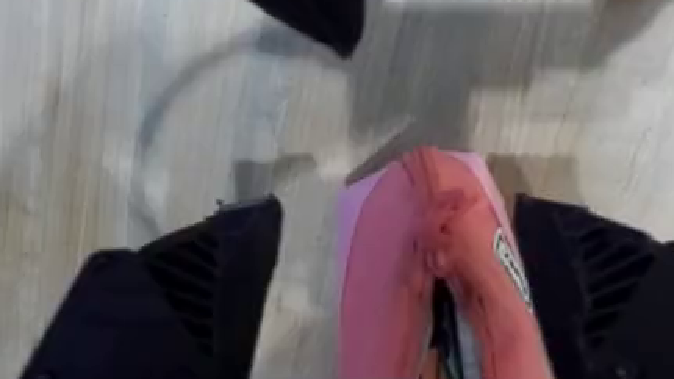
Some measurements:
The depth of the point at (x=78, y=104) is 299 mm.
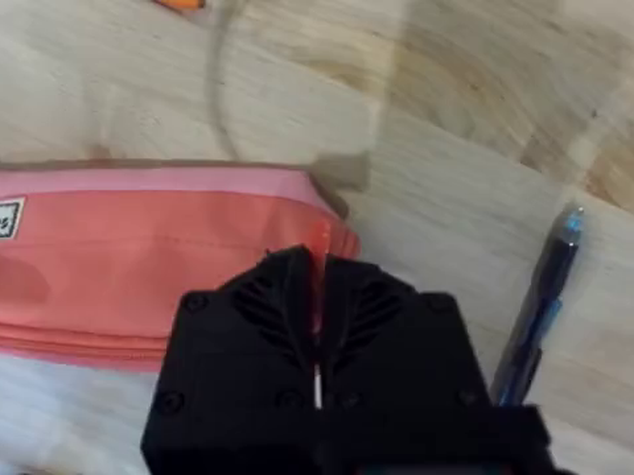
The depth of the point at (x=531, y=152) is 226 mm.
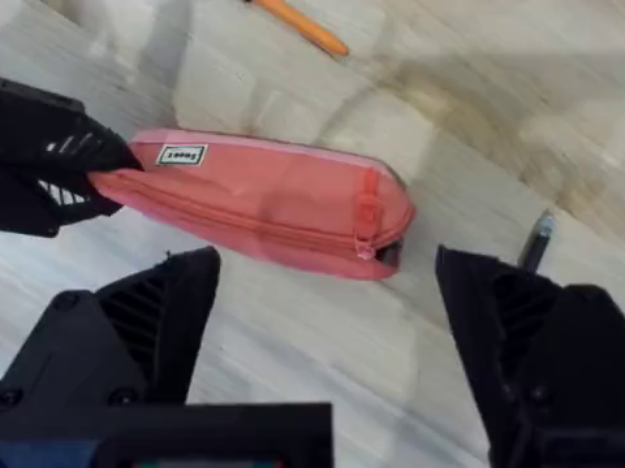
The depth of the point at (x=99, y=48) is 388 mm.
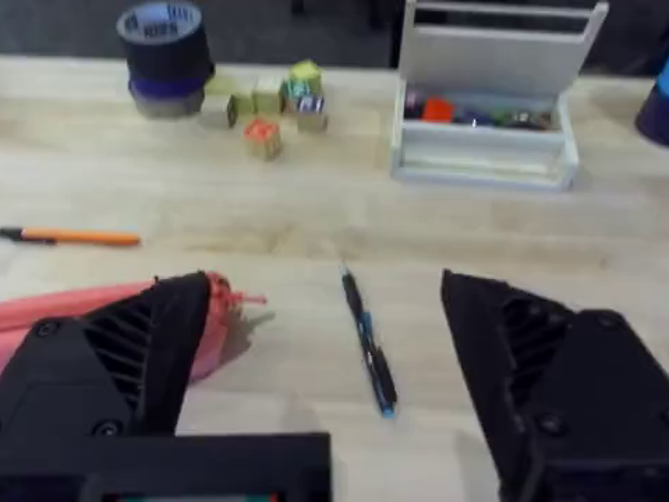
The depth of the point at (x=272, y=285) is 461 mm.
